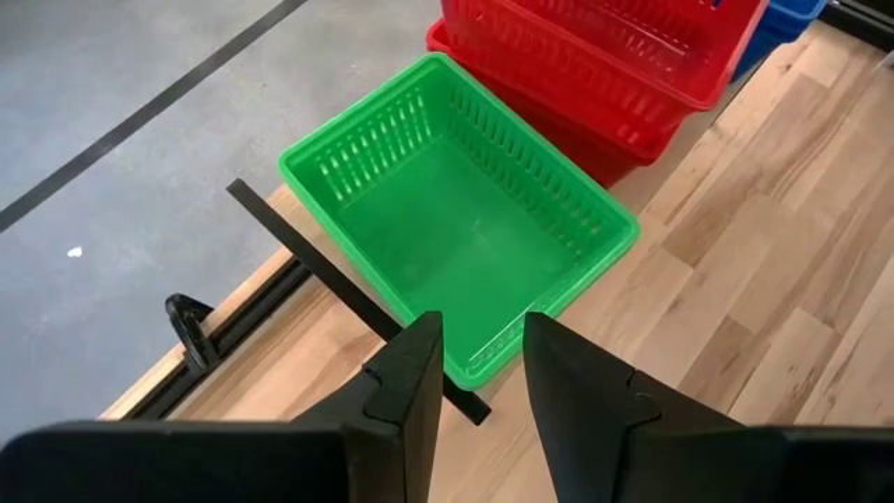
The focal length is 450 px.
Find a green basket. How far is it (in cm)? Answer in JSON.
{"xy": [461, 222], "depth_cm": 28.8}
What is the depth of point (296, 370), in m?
0.411
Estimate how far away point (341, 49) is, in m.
1.714
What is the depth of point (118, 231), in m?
1.443
